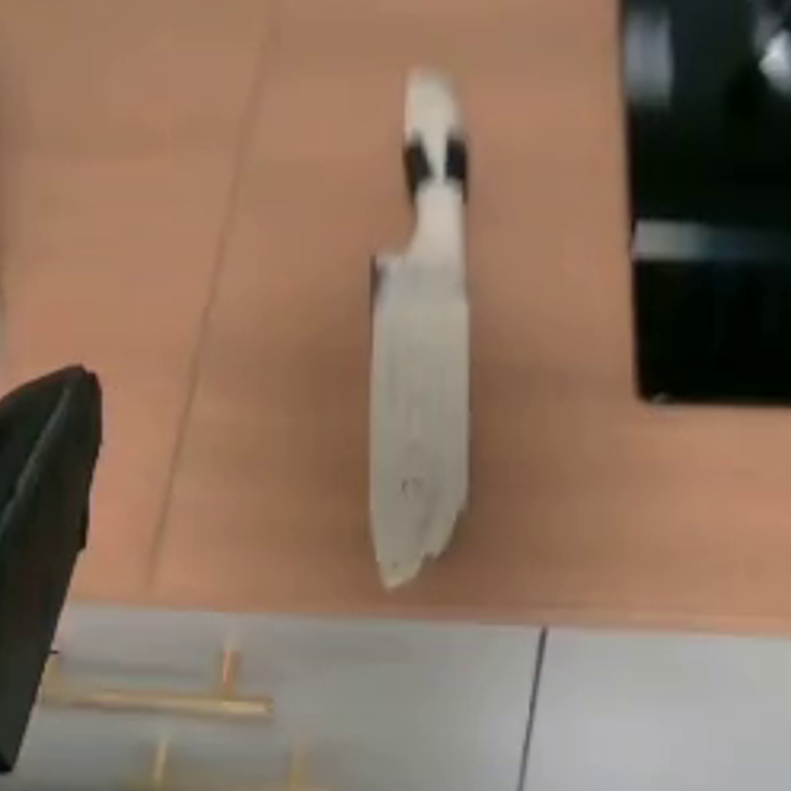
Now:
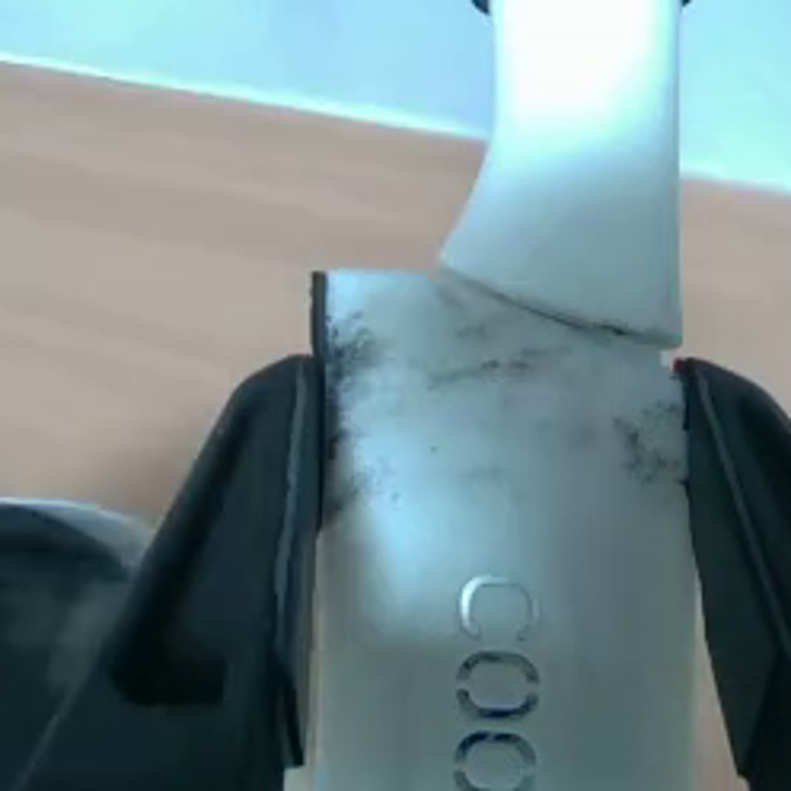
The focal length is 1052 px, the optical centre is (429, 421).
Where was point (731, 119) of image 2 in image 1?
out of view
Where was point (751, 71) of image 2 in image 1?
out of view
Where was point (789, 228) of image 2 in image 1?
out of view
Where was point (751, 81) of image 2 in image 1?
out of view
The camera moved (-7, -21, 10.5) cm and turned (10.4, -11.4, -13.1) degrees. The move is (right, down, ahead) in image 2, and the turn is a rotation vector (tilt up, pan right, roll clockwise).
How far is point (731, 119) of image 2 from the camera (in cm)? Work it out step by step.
In image 1: out of view, so can't triangulate
Depth by eye ≈ 59.9 cm
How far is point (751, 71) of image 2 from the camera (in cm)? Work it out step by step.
In image 1: out of view, so can't triangulate
Depth by eye ≈ 57.3 cm
